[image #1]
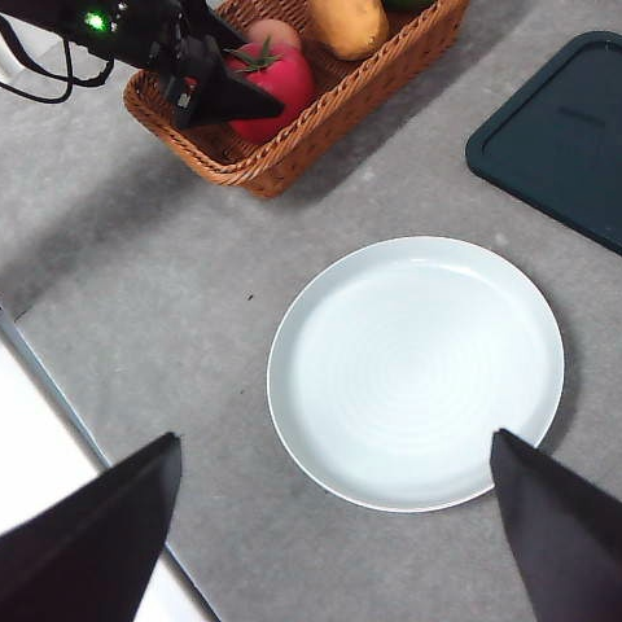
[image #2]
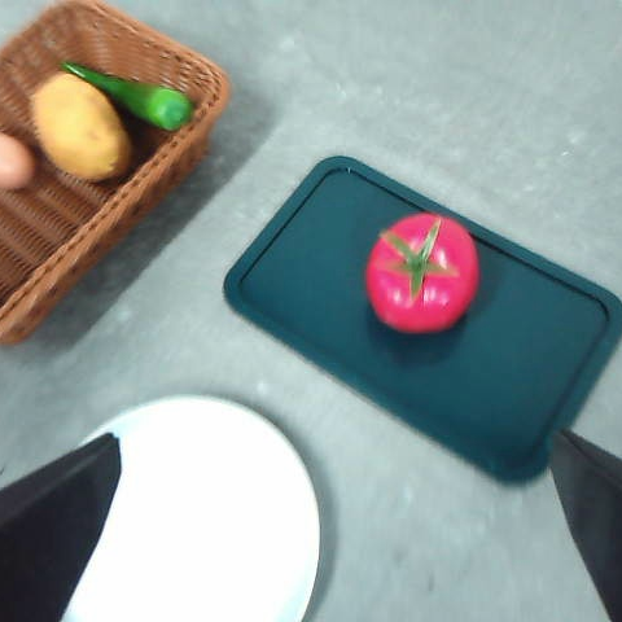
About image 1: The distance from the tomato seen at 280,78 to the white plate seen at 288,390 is 250 millimetres.
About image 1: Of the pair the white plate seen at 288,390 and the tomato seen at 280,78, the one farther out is the tomato.
